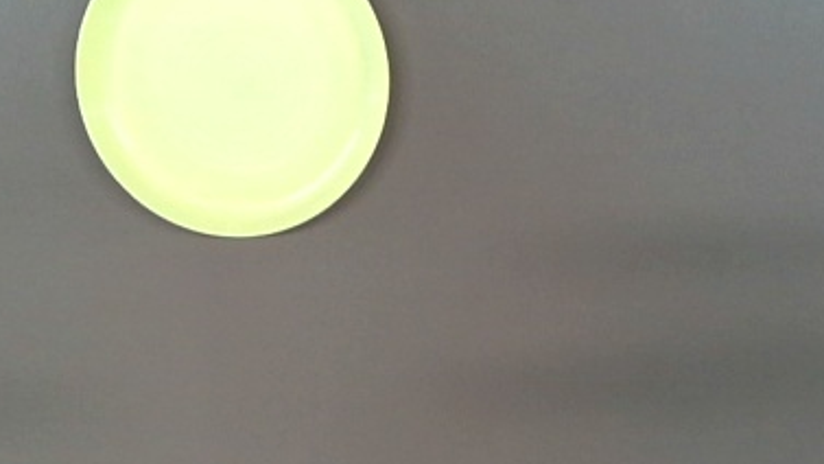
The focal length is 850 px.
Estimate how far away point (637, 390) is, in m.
0.58
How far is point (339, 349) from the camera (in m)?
0.57
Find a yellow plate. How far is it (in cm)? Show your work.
Position in the image: (230, 73)
Opposite edges: (75, 75), (387, 75)
Span in pixels = 387 - 75 = 312 px
Real span ≈ 18.5 cm
Depth = focal length · real span / span in pixels = 850 · 18.5 / 312 = 50.4 cm
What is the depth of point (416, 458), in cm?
59.6
